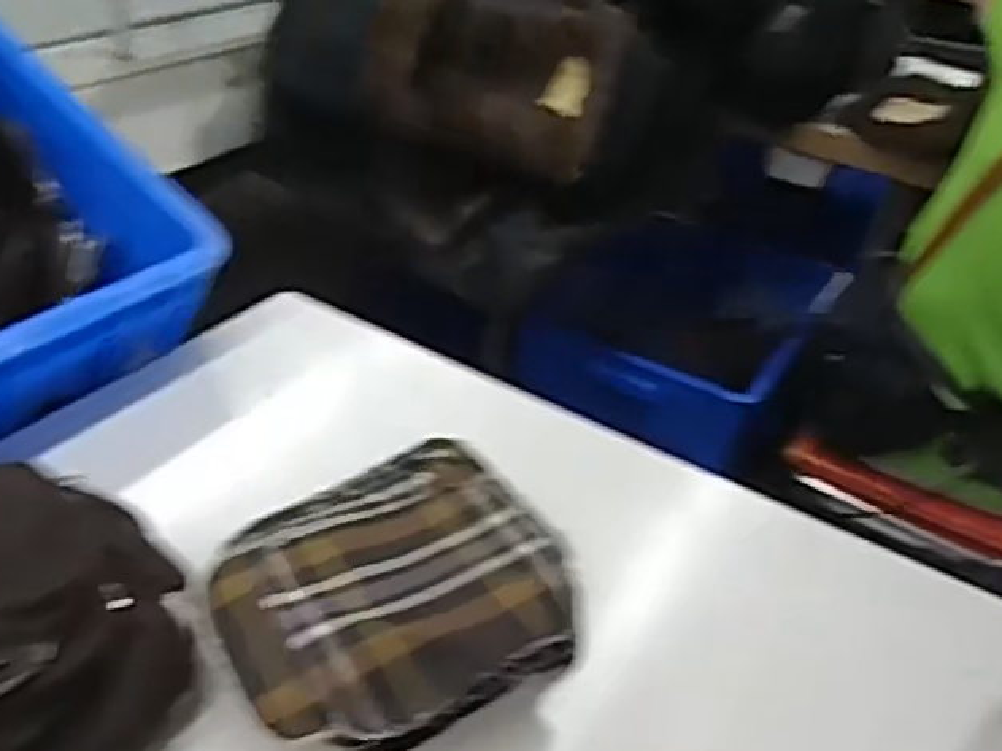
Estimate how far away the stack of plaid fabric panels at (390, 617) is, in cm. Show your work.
Edges: (236, 682), (557, 533)
Actual span ~ 18.3 cm
Span in the image = sqrt((557 - 236)**2 + (682 - 533)**2) = 354 px
Focal length ~ 980 px
Depth = focal length * actual span / span in the image = 980 * 18.3 / 354 = 50.7 cm
